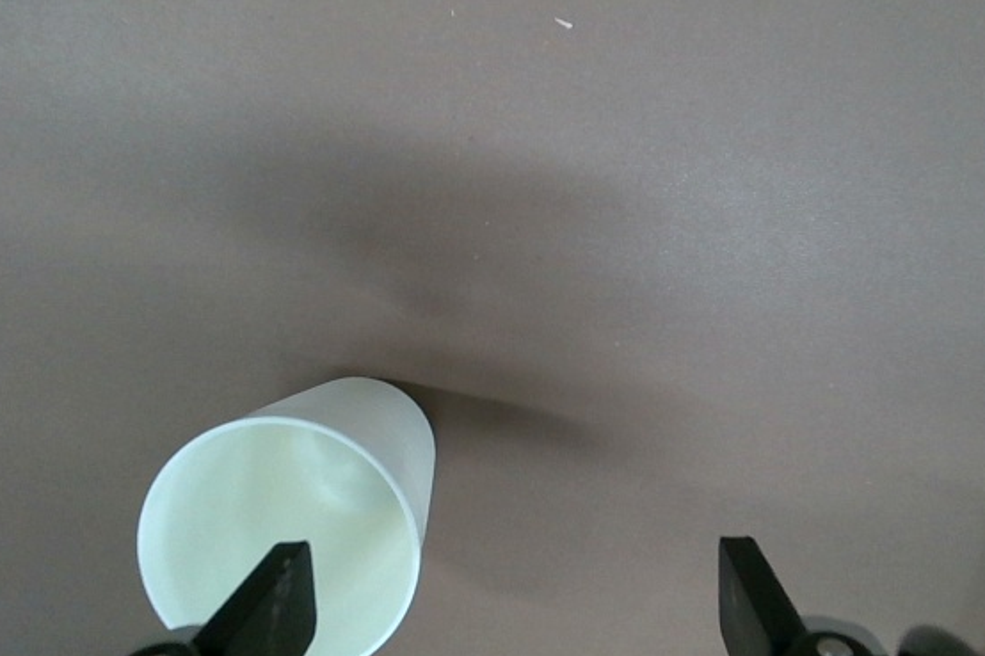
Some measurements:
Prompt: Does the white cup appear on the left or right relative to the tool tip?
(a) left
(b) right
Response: a

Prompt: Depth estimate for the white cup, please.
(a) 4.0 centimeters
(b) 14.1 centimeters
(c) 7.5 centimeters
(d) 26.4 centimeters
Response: d

